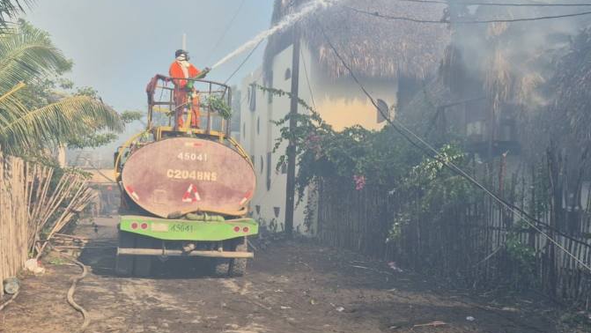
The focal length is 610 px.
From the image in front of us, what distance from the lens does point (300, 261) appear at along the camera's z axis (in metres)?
12.8

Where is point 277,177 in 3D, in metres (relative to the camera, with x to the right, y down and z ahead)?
(-0.67, 0.42, 23.14)

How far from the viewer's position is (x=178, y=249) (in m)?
10.2

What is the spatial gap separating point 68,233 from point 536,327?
34.6 ft

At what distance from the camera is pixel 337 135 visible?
49.2 ft

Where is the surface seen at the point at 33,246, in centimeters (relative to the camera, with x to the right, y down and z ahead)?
(-460, 140, 1070)

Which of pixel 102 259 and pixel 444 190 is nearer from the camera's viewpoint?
pixel 444 190

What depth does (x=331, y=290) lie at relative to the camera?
31.0 ft

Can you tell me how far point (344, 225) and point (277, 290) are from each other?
557cm

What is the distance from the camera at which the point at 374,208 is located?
13.2 meters

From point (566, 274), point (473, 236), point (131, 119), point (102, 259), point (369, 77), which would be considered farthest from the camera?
point (131, 119)

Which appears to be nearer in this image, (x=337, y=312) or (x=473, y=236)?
(x=337, y=312)

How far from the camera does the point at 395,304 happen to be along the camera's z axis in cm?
832

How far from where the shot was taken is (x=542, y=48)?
12820 millimetres

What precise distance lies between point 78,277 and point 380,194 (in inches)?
251

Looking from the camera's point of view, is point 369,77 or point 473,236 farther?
point 369,77

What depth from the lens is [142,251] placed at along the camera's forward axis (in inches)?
392

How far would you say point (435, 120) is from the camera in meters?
13.3

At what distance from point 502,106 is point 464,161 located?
7.17 feet

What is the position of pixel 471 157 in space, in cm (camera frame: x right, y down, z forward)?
(348, -18, 1210)

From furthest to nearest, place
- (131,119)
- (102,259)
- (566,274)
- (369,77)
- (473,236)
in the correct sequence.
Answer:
(131,119) → (369,77) → (102,259) → (473,236) → (566,274)

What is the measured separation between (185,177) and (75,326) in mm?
3948

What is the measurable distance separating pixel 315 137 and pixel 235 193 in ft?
16.8
